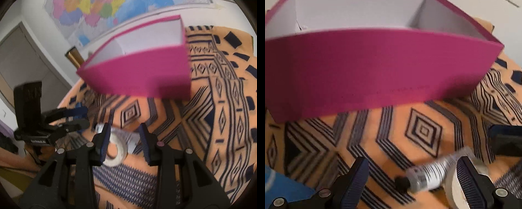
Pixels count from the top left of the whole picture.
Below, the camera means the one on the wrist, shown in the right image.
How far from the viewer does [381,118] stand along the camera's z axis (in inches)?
7.90

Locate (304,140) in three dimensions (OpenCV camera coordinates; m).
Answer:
(-0.097, 0.037, 0.162)

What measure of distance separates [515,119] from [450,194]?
20.9 cm

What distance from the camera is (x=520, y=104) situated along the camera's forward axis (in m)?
0.277

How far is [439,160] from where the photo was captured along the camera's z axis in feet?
0.512

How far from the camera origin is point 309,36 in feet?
0.363

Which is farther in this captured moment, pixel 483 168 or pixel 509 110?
pixel 509 110

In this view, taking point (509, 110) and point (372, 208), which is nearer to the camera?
point (372, 208)

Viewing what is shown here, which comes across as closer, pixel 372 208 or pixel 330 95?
pixel 372 208

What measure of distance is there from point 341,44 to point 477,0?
0.497 m

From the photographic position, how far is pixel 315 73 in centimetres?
14.0

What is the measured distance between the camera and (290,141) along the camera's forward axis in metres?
0.157

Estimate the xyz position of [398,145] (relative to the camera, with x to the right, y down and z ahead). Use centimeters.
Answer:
(0.5, 4.4, 18.0)

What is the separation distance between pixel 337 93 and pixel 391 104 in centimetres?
7.1

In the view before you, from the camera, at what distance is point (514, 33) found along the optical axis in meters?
0.538

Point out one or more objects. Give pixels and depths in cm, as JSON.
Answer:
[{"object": "orange patterned cloth", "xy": [420, 131], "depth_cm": 19.7}, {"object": "pink box", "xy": [368, 71], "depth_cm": 15.9}, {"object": "white tape roll", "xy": [453, 188], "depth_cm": 13.0}, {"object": "black cap", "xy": [402, 184], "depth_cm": 13.5}]

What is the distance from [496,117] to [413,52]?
18.0cm

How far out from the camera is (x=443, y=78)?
0.203 meters
